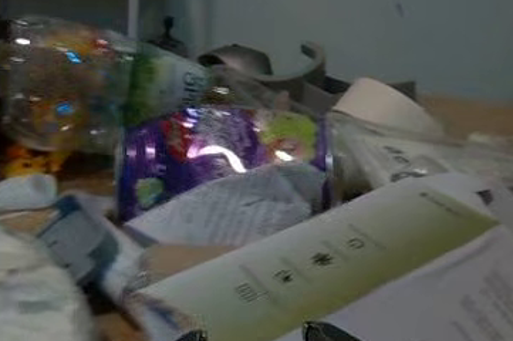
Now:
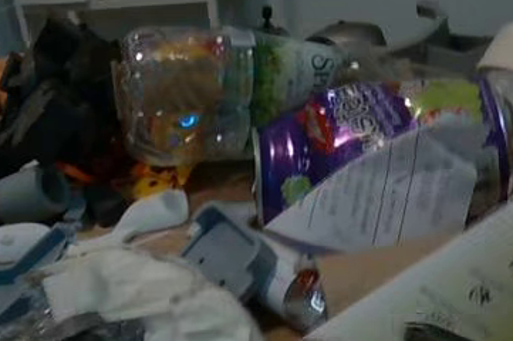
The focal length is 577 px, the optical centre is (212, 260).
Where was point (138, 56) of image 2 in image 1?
[24, 40]
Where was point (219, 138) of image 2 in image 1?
[93, 132]
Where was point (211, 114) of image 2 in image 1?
[87, 108]
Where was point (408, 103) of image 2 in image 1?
[258, 129]
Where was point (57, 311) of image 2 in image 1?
out of view
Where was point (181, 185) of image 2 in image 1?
[53, 171]
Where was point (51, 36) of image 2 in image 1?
out of view
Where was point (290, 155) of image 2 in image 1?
[149, 158]
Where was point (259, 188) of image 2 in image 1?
[117, 183]
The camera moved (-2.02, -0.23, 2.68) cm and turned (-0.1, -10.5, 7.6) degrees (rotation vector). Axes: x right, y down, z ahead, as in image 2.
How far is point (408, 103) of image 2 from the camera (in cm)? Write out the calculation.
Match in image 1: (258, 129)
Lens distortion: small
With the camera's turn undone = (258, 129) rotated by (0.1, 10.5, -7.6) degrees = (348, 112)
Parallax in x = 348 - 408 = -60 px
Pixels from centre = 348 - 212 = 136 px
Depth = (focal length * move right - pixels from centre * move ahead) / parallax = (577 * (-2.02) - 136 * 2.68) / (-60) = (-1165.54 - 364.48) / (-60) = -1530.02 / (-60) = 25.5 cm
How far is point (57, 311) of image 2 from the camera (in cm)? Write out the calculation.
Match in image 1: out of view, so can't triangulate
Depth ~ 19.7 cm
